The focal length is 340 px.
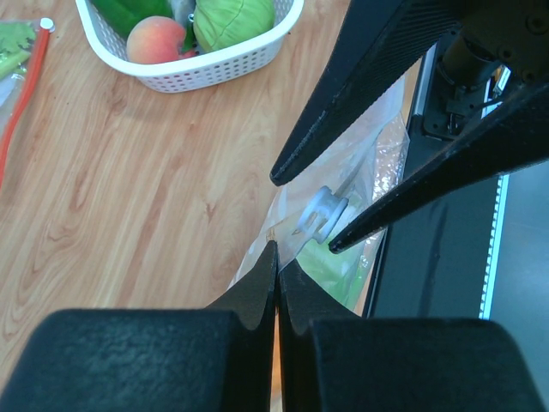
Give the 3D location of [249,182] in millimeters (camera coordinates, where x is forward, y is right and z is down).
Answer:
(407, -38, -32)

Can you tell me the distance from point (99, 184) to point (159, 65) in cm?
16.4

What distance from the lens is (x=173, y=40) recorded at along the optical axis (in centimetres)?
36.6

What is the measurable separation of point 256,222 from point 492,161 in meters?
0.33

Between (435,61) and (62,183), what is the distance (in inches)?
19.49

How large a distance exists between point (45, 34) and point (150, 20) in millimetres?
183

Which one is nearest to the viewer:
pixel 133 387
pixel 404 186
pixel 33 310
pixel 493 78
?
pixel 133 387

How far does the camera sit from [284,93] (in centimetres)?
43.2

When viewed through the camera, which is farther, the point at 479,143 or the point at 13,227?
the point at 13,227

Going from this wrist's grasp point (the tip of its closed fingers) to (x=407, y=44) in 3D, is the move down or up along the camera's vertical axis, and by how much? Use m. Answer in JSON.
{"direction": "up", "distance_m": 0.062}

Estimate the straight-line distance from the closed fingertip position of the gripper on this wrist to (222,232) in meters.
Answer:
0.25

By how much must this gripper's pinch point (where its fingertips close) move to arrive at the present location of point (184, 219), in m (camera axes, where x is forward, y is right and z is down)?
(0.248, -0.113, -0.008)

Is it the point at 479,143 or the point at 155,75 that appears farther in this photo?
the point at 155,75

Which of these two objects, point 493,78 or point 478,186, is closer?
point 478,186

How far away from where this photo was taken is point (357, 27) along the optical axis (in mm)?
73

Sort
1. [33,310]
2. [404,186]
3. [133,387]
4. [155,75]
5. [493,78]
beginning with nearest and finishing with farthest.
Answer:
[133,387] < [404,186] < [155,75] < [33,310] < [493,78]

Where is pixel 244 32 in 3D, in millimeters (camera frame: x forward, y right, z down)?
(355, -39, -188)

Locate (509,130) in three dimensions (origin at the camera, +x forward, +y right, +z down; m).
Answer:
(0.067, 0.046, -0.016)

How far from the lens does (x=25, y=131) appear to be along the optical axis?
1.362ft

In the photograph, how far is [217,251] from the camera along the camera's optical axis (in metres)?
0.39

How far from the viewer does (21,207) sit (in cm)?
39.6

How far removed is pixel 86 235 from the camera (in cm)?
39.1

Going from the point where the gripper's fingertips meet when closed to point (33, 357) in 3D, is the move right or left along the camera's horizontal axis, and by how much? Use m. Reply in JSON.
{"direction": "left", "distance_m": 0.022}

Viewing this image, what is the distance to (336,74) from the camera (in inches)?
3.14

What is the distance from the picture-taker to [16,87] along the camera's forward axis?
16.44 inches

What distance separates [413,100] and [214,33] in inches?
10.25

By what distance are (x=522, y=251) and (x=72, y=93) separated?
0.59 metres
